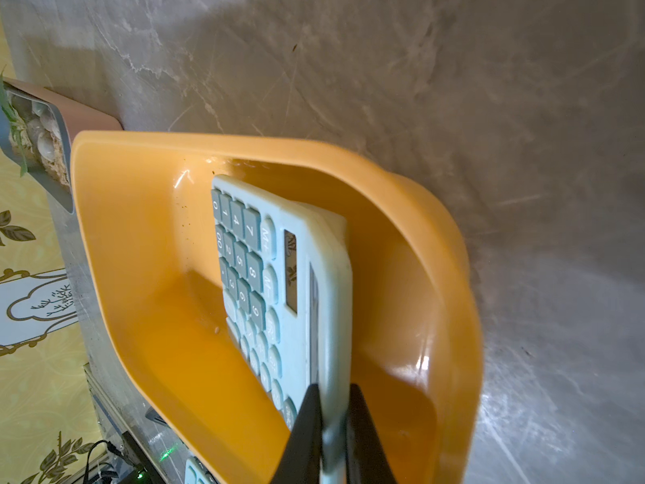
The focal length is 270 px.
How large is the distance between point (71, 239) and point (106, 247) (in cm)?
38.5

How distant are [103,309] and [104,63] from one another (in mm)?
219

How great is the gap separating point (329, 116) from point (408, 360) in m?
0.121

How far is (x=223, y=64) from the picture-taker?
0.173 m

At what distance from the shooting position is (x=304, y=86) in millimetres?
143

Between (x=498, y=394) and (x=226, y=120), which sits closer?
(x=498, y=394)

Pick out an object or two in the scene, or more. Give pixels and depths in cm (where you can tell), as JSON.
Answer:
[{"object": "light-blue calculator", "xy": [293, 268]}, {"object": "yellow-orange storage box", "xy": [134, 251], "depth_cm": 20.6}]

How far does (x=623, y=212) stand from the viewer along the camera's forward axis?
8.5 centimetres

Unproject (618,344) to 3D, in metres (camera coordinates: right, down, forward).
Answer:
(0.104, 0.034, 0.093)

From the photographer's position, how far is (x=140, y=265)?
0.692 feet

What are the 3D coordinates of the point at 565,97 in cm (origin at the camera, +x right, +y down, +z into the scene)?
(8.0, -4.4, 8.8)

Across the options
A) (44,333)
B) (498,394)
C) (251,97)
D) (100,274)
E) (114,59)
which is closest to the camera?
(498,394)

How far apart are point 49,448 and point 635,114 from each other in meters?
1.041

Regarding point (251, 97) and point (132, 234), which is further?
point (132, 234)

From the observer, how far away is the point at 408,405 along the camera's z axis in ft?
0.457

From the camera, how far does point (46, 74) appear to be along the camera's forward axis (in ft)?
1.187

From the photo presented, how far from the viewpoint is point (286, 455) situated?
0.212 ft

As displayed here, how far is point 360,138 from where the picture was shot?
131 millimetres
